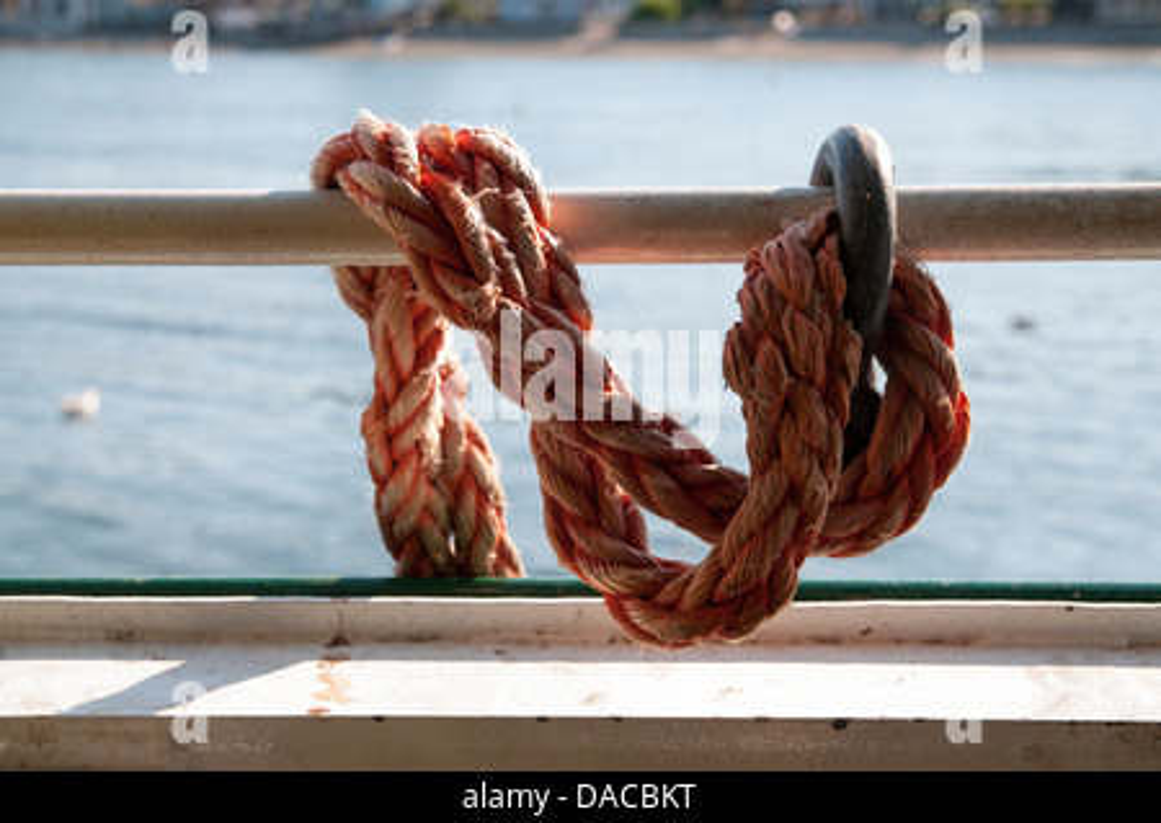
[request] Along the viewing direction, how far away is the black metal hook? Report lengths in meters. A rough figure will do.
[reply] roughly 1.3 meters
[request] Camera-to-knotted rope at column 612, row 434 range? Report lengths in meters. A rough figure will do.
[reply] roughly 1.3 meters
